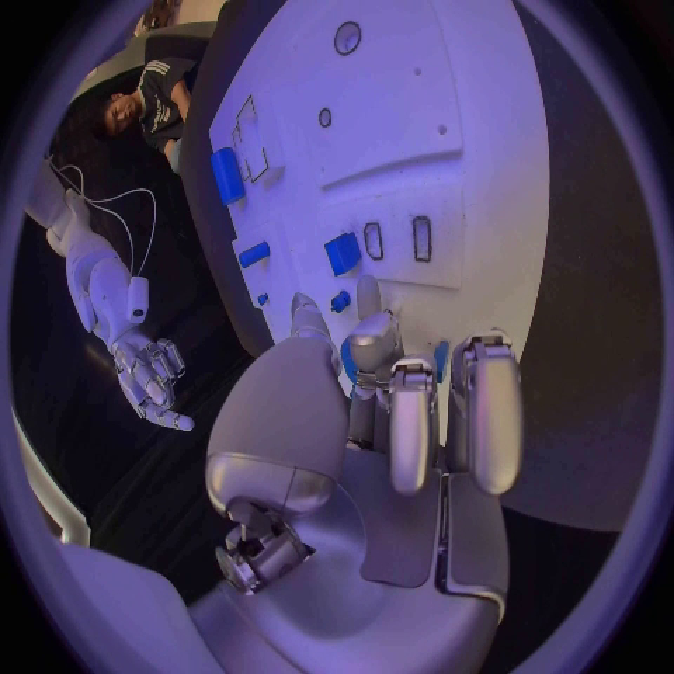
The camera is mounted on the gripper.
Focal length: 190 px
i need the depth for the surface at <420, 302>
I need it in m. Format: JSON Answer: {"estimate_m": 0.145}
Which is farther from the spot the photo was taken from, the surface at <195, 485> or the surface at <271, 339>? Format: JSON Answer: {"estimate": "surface at <195, 485>"}
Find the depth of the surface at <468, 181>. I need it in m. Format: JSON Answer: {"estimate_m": 0.084}
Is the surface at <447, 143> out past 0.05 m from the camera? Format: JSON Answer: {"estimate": true}
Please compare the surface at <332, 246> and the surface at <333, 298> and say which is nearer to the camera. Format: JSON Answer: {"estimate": "surface at <332, 246>"}
